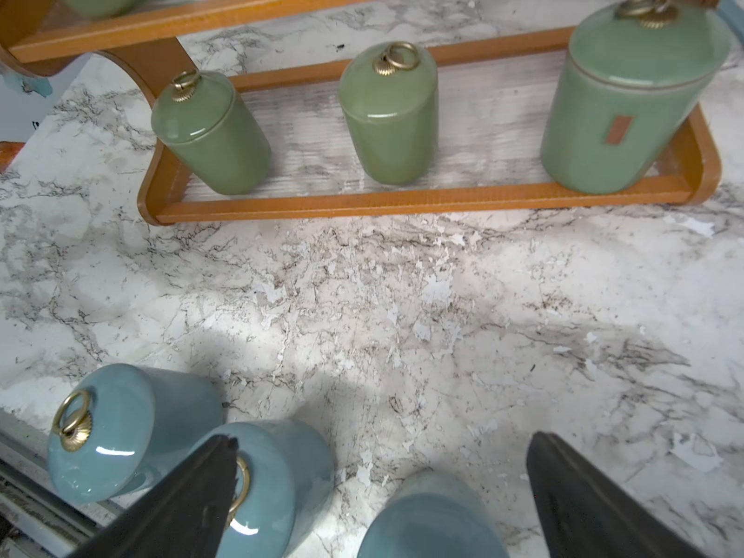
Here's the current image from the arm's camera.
Along the approach direction, how far is the green canister located at (649,49) past the fingertips? Roughly is fine.
Answer: roughly 0.14 m
Along the approach direction, how far is the pale blue tea canister located at (135,415) past the fingertips? Roughly is fine.
Answer: roughly 0.07 m
Horizontal and vertical move so the jaws point at the green canister located at (649,49)? Roughly is fine.
Answer: right by 0.15 m, then up by 0.12 m
